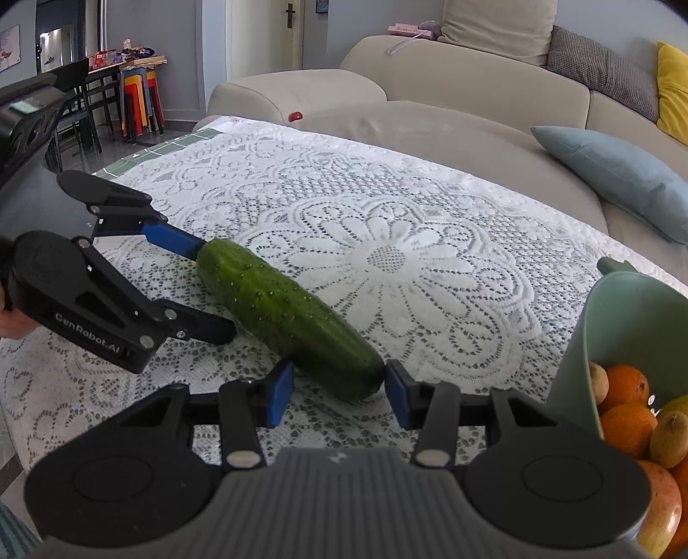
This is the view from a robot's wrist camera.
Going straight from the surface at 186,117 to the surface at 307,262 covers 99.0 inches.
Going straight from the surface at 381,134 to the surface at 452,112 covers 16.9 inches.
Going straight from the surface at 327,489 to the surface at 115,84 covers 128.6 inches.
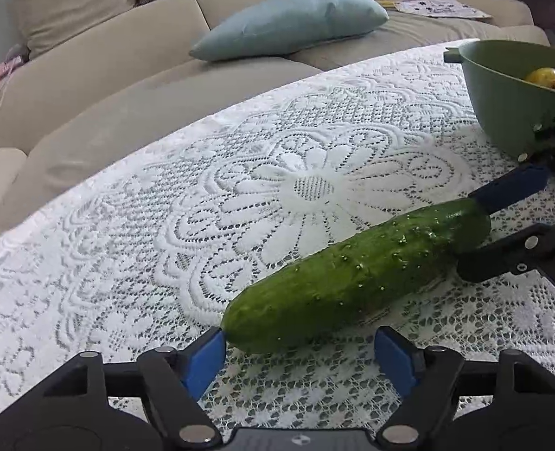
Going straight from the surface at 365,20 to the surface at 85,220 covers 26.5 inches.
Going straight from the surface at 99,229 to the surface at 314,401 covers 10.6 inches.
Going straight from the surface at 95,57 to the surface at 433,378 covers 48.8 inches.
